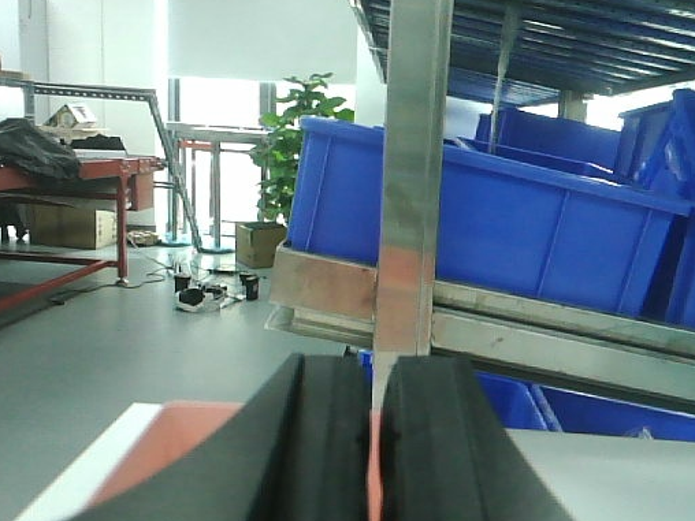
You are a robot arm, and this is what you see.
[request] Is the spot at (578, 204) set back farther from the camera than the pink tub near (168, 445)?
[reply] Yes
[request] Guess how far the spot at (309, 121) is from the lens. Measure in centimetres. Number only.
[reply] 79.6
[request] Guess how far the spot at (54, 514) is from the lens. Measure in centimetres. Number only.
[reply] 49.8
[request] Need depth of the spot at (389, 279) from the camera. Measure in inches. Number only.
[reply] 29.4
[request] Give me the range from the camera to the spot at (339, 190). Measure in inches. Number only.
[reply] 31.4
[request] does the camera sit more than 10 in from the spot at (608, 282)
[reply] Yes
